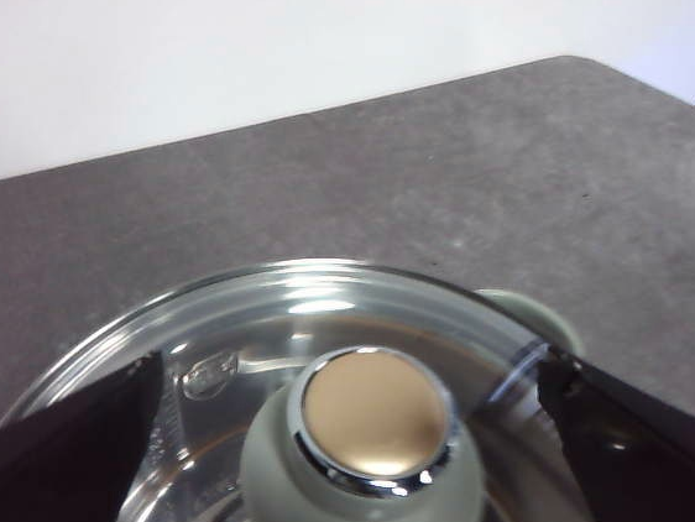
(1) Guess how far the spot at x=563, y=353 is from the lens.
Solution: 12.9 cm.
(2) Distance from the spot at x=615, y=125 to the spot at x=43, y=396?
Solution: 74.3 cm.
(3) Which object, the spot at x=50, y=14 or the spot at x=43, y=396, has more distance to the camera?
Solution: The spot at x=50, y=14.
(4) Tell me how much more distant the spot at x=278, y=145 is than the spot at x=414, y=255.
Solution: 12.3 cm.
(5) The spot at x=6, y=16 or the spot at x=615, y=125: which one is farther away from the camera?
Solution: The spot at x=615, y=125.
(6) Taking depth into account, what's the distance between the spot at x=50, y=14 and the spot at x=6, y=16?
Solution: 3.3 cm.
(7) Length of the straight line joining the spot at x=414, y=255 and the spot at x=278, y=145?
Solution: 22.3 cm.
